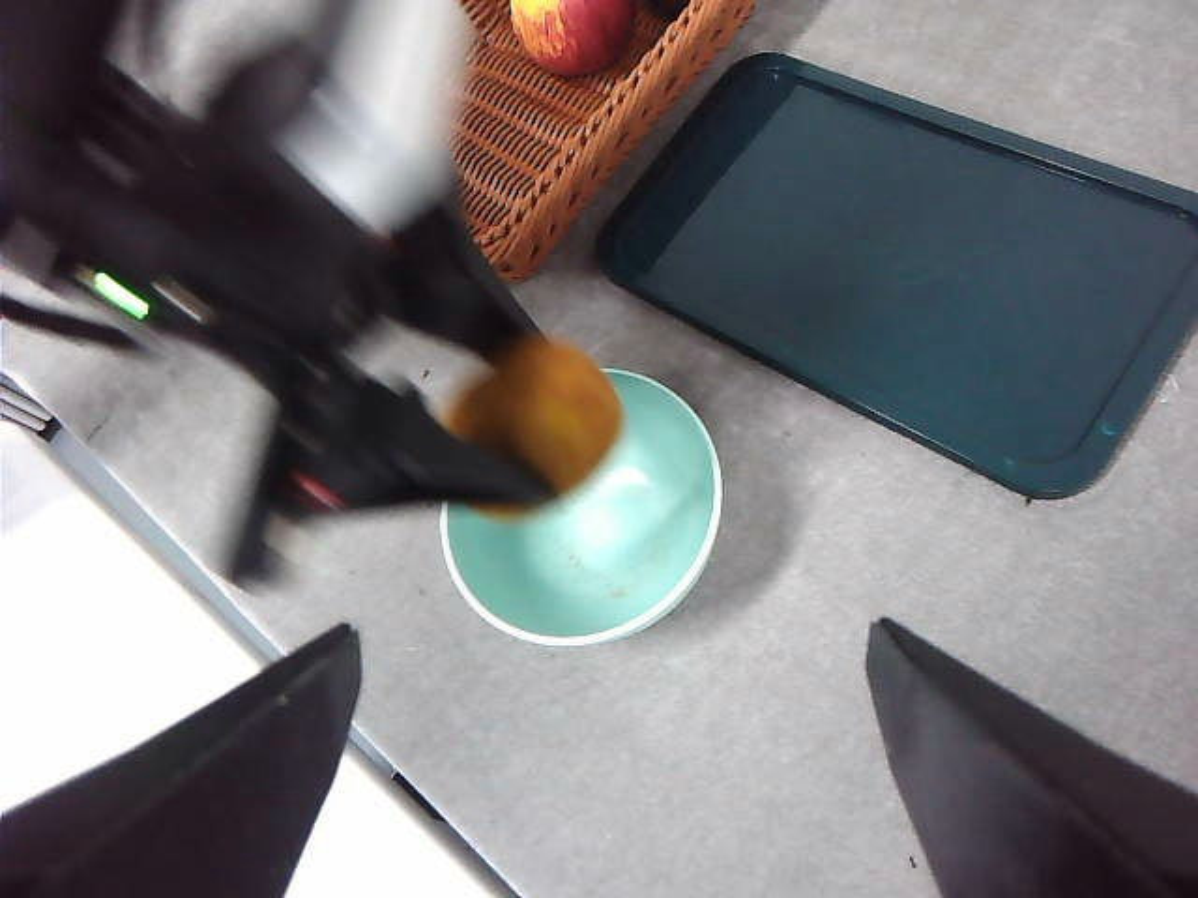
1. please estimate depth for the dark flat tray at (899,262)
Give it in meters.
The dark flat tray at (899,262) sits about 0.408 meters away.
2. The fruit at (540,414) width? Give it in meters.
That'd be about 0.049 meters.
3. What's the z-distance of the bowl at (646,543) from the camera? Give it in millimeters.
Roughly 389 millimeters.
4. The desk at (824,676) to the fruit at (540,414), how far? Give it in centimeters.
I'd say 17.0 centimeters.
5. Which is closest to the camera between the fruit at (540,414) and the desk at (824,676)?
It's the fruit.
